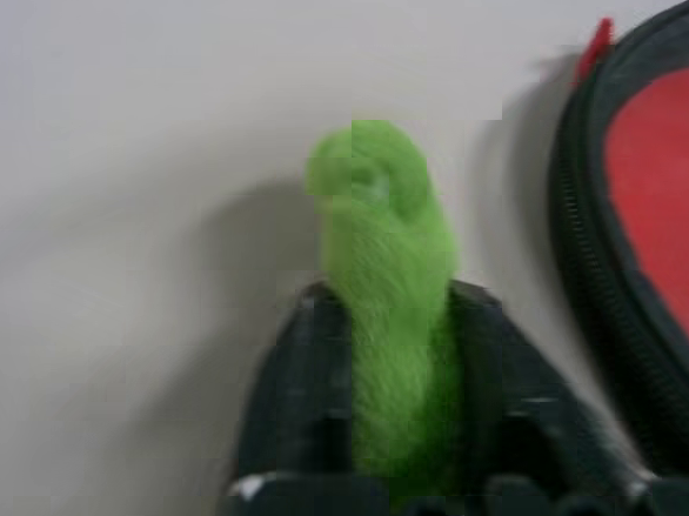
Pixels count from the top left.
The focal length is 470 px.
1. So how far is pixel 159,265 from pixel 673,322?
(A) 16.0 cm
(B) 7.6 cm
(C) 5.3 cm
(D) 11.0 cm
(D)
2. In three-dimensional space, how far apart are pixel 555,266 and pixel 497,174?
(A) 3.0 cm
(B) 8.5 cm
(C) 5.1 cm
(A)
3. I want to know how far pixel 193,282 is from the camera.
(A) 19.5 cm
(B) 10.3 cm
(B)
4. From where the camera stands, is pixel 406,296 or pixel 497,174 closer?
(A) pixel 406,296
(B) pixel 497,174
(A)
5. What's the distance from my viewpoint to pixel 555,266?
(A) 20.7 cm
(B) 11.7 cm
(B)
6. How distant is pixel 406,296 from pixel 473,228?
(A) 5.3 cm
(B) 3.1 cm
(A)
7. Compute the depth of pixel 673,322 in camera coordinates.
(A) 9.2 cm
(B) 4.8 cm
(A)
